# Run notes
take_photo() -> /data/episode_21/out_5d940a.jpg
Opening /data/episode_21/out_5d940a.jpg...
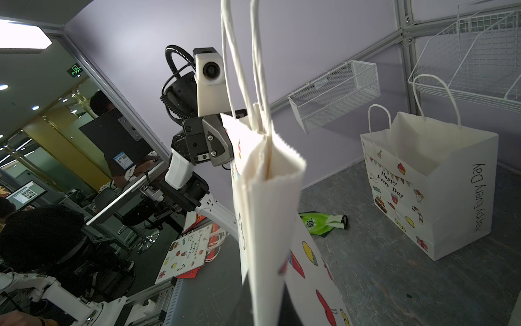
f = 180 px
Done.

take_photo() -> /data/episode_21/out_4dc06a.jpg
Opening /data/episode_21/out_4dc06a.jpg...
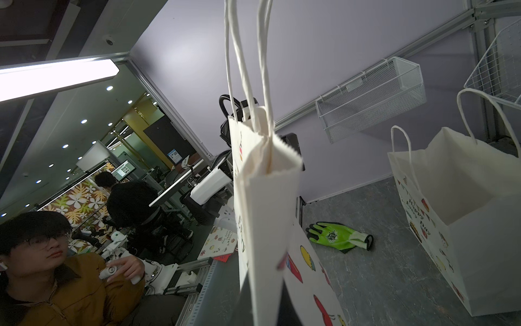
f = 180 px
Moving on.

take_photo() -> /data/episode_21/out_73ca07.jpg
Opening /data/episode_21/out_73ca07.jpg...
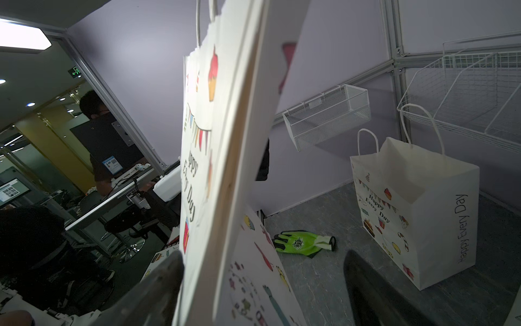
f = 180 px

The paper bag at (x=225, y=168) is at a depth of 6.6 cm.
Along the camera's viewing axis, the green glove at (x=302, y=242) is 66.1 cm out.
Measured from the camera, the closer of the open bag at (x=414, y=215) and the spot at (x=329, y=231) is the open bag at (x=414, y=215).
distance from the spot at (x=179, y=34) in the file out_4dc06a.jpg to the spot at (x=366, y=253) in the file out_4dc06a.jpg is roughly 93.9 cm
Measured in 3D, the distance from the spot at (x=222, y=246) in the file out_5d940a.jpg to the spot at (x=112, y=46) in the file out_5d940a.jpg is 82.8 cm.
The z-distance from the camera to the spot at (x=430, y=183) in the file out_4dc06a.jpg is 41.7 cm.
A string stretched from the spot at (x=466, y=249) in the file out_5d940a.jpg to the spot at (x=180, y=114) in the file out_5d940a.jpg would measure 69.0 cm.
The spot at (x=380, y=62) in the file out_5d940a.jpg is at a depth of 68.4 cm.
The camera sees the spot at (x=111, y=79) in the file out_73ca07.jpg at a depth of 66.1 cm.
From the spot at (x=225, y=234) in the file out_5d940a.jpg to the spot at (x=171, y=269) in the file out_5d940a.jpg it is 29.6 cm.
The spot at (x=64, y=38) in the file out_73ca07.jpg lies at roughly 58.3 cm from the camera.
